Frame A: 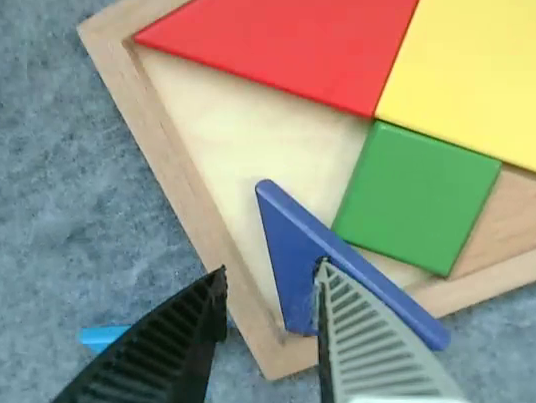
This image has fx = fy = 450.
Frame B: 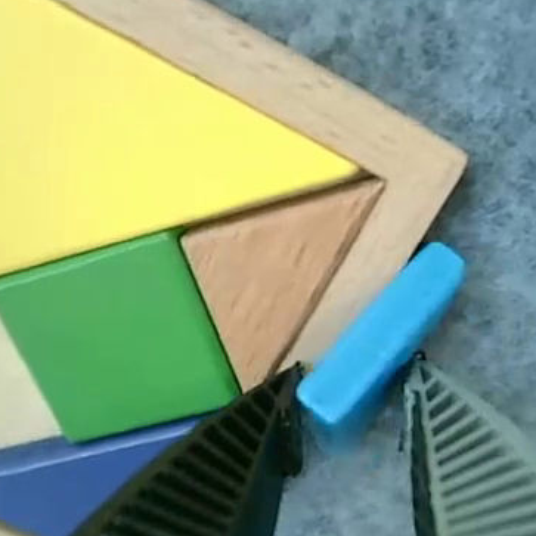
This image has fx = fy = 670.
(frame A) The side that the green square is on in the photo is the right.
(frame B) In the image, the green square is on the left.
